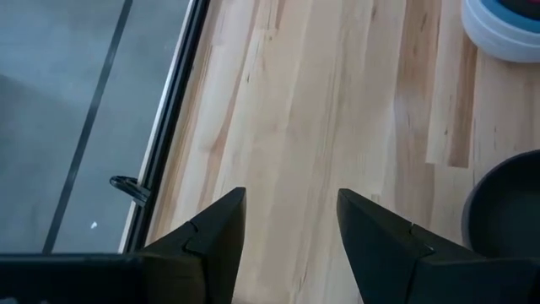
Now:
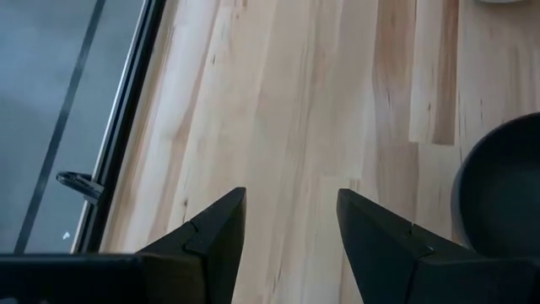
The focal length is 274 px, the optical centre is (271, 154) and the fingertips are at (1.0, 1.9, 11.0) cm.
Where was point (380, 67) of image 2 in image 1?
[402, 91]
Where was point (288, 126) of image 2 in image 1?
[316, 142]
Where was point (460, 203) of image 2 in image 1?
[470, 220]
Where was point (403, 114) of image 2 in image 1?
[422, 137]
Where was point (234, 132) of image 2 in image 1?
[267, 145]
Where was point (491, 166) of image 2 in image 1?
[501, 192]
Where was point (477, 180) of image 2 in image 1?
[487, 203]
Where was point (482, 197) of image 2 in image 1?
[491, 216]
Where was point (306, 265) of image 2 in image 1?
[329, 267]
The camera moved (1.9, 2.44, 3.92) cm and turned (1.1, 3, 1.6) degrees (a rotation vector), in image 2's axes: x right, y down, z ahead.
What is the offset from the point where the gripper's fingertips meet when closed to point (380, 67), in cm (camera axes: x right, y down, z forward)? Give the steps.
Match in image 1: (402, 91)
Lens distortion: small
Without the rotation = (402, 91) rotated by (-1.1, -3, -1.6) degrees = (383, 95)
Disparity in y = 95 − 67 = 28 px
Pixels from centre = 95 − 154 = -59 px
Depth = (focal length × move down − pixels from centre × move ahead) / disparity = (274 × 2.44 − (-59) × 3.92) / 28 = (668.56 − (-231.28)) / 28 = 899.84 / 28 = 32.1 cm
Right of the camera = (x − centre x) × depth / focal length = (380 − 271) × 32.1 / 274 = 12.8 cm
Down from the camera = (y − centre y) × depth / focal length = (67 − 154) × 32.1 / 274 = -10.2 cm
From the fingertips = (right, down, depth) − fingertips = (12.8, -10.2, 32.1) − (1.0, 1.9, 11.0) = (11.8, -12.1, 21.1) cm
Between the fingers? no
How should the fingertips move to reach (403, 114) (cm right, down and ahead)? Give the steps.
Match in image 1: (422, 137)
Lens distortion: small
Without the rotation = (422, 137) rotated by (-1.1, -3, -1.6) degrees = (403, 139)
Disparity in y = 139 − 114 = 25 px
Pixels from centre = 139 − 154 = -15 px
Depth = (focal length × move down − pixels from centre × move ahead) / disparity = (274 × 2.44 − (-15) × 3.92) / 25 = (668.56 − (-58.8)) / 25 = 727.36 / 25 = 29.1 cm
Right of the camera = (x − centre x) × depth / focal length = (403 − 271) × 29.1 / 274 = 14.0 cm
Down from the camera = (y − centre y) × depth / focal length = (114 − 154) × 29.1 / 274 = -4.2 cm
From the fingertips = (right, down, depth) − fingertips = (14.0, -4.2, 29.1) − (1.0, 1.9, 11.0) = (13.0, -6.1, 18.1) cm
Between the fingers? no
